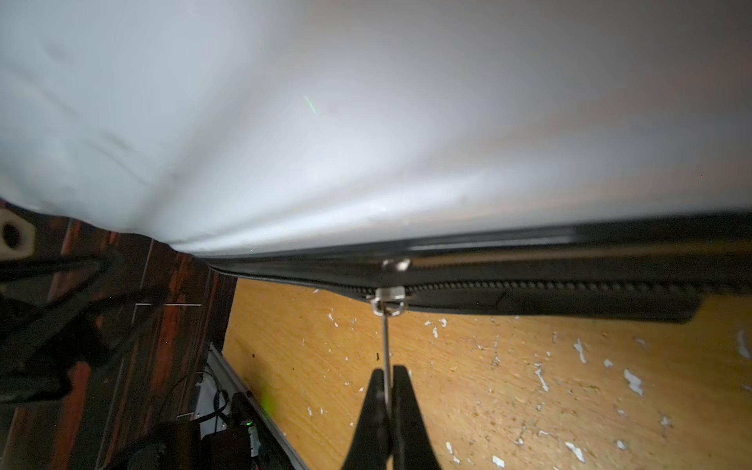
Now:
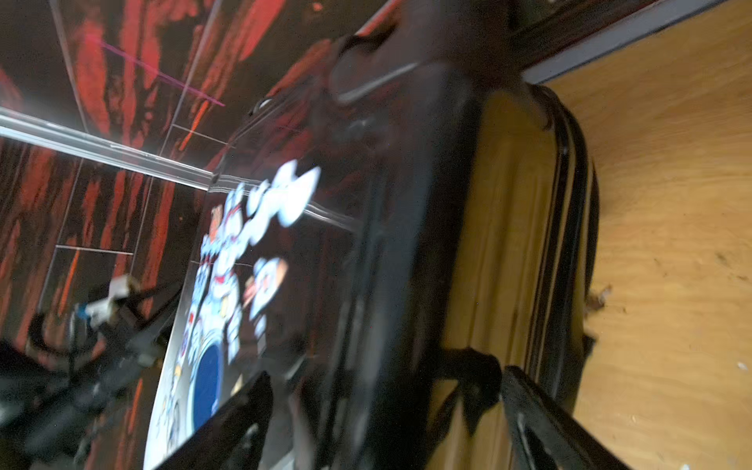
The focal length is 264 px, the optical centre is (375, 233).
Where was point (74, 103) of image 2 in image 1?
out of view
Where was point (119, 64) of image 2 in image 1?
out of view
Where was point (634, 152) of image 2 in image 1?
out of view
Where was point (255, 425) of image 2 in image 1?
on the gripper
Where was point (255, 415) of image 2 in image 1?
on the gripper
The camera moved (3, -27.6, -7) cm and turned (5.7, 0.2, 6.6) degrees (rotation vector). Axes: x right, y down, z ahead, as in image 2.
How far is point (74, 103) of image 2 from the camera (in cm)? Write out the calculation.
Match in image 1: out of view, so can't triangulate
Estimated depth ≈ 42.5 cm
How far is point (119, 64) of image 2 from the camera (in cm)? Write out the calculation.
Match in image 1: out of view, so can't triangulate
Estimated depth ≈ 33.3 cm
